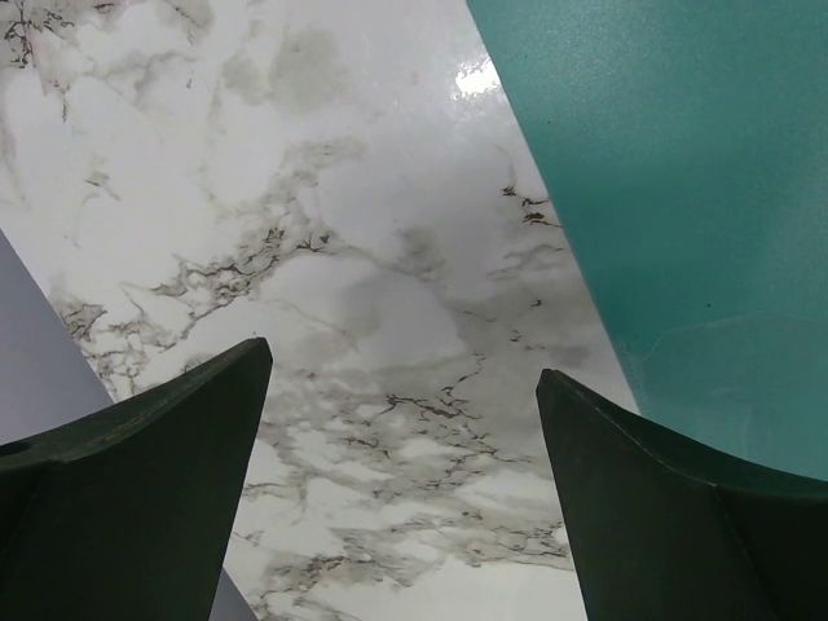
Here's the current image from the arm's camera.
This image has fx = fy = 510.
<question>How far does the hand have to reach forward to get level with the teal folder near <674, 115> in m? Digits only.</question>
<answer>0.032</answer>
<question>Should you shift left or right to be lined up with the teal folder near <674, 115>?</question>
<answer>right</answer>
